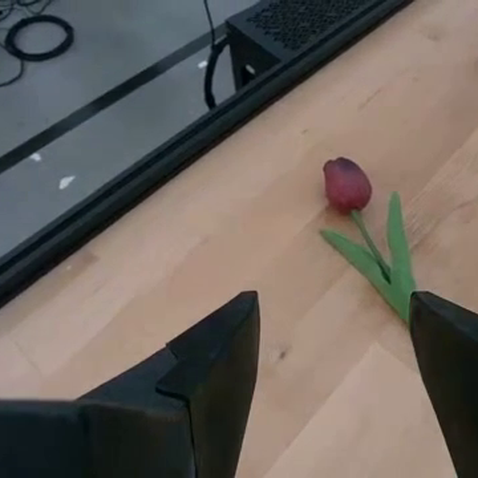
From the look of it, the dark red tulip at (348, 185) is 32.0 cm from the camera.
Relative to my fingers, the dark red tulip at (348, 185) is on my right.
